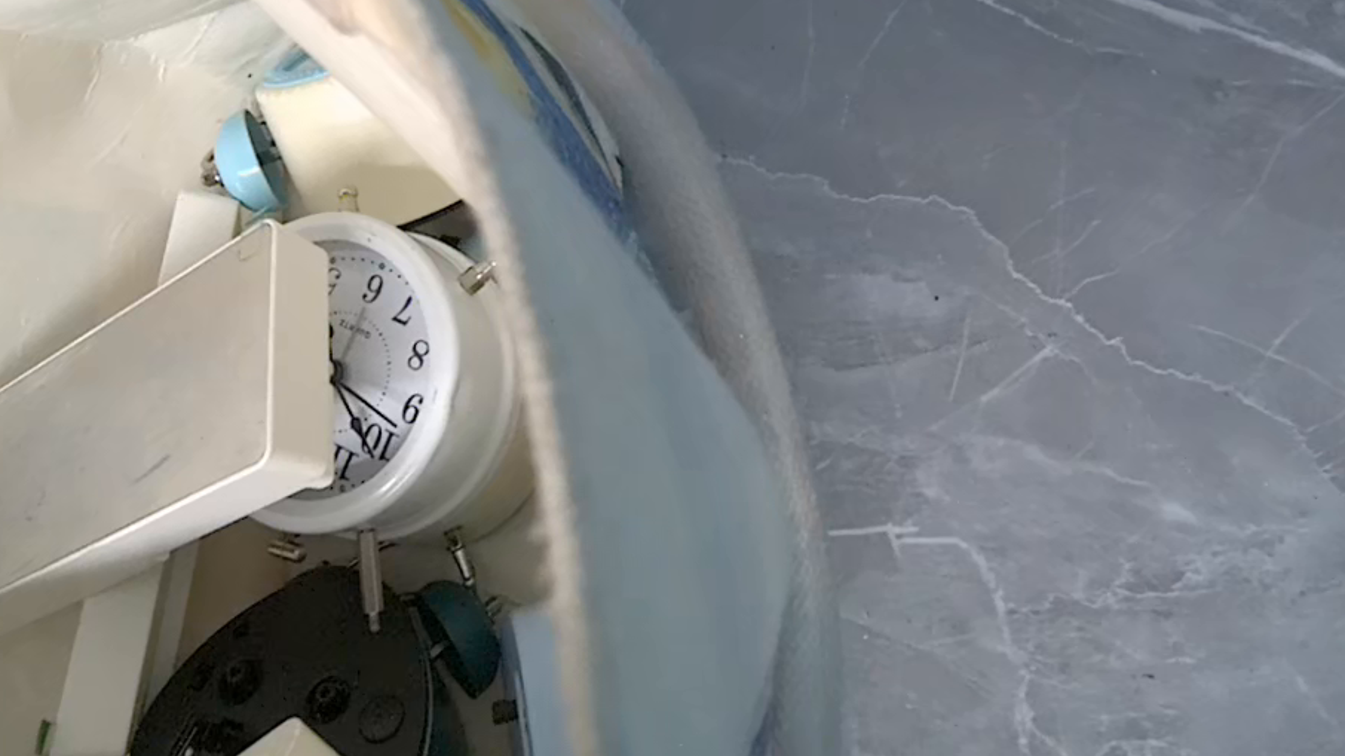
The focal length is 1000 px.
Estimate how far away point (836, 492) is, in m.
0.34
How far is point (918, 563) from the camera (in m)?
0.33
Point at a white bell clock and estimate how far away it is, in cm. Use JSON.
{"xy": [389, 369], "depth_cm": 27.0}
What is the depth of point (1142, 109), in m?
0.35
